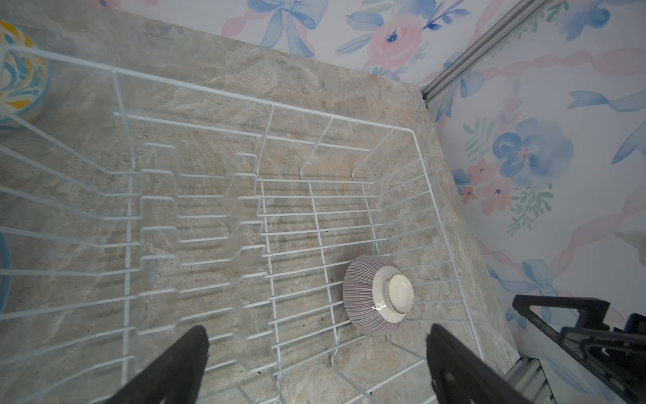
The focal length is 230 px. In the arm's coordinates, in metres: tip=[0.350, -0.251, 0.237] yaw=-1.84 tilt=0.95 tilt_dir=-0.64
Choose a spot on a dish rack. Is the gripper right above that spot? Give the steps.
Dish rack: pixel (193, 204)
Where the gripper would land: (233, 318)
Gap right in the image ~ -0.066 m
Gap up in the image ~ 0.128 m
Image right, in the arm's axes = (cos(yaw), sin(yaw)) = (cos(-1.84), sin(-1.84)) = (-0.266, -0.964)
Image up, in the arm's axes = (-sin(yaw), cos(yaw)) = (0.964, -0.266)
Move = gap right * image right + gap up * image up = -0.066 * (-0.266, -0.964) + 0.128 * (0.964, -0.266) = (0.141, 0.030) m
Goal = tip + move = (0.350, -0.251) + (0.141, 0.030) = (0.491, -0.221) m
Length of the move = sqrt(0.141**2 + 0.030**2) = 0.144 m
Lined up (within 0.02 m)? 0.144 >= 0.02, so no
